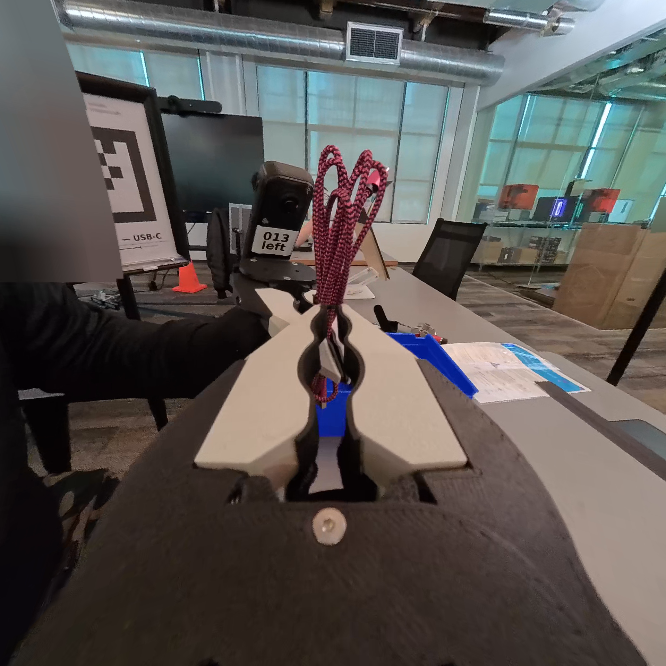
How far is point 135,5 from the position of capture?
307.1 cm

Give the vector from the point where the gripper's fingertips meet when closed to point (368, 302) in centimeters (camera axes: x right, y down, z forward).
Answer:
(14.7, -11.1, 102.1)

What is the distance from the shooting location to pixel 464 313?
1.08m

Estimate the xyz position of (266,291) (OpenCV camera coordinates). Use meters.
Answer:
(-0.052, -0.032, 0.219)

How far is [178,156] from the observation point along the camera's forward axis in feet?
10.12

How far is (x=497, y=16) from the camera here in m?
2.73

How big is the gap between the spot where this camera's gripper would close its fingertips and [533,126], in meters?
6.35

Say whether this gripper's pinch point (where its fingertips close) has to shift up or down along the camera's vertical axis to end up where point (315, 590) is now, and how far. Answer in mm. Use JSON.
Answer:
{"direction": "down", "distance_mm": 54}

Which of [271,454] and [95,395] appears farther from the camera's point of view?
[95,395]

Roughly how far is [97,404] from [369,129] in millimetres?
5164

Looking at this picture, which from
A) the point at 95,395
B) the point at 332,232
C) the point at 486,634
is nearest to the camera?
the point at 486,634

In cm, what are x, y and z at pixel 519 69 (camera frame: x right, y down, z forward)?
(235.2, -332.1, 351.8)

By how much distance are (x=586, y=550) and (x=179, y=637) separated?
1.538ft

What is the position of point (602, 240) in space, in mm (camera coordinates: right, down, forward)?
(2612, -895, 2707)

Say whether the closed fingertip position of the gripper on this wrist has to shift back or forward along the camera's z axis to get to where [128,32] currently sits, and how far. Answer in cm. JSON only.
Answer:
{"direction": "forward", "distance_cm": 305.3}

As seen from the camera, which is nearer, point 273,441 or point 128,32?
point 273,441

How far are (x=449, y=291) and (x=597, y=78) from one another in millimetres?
4927

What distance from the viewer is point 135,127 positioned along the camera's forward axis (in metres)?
0.50

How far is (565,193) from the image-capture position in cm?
479.2

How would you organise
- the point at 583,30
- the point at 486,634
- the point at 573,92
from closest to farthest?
the point at 486,634 < the point at 583,30 < the point at 573,92

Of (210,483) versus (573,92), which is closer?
(210,483)

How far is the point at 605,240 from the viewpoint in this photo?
2675 millimetres

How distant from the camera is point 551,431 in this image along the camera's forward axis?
49.5cm

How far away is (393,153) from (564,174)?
300.1cm

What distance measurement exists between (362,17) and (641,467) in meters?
5.34

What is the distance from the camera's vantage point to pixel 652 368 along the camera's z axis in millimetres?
2128

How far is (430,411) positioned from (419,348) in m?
0.56
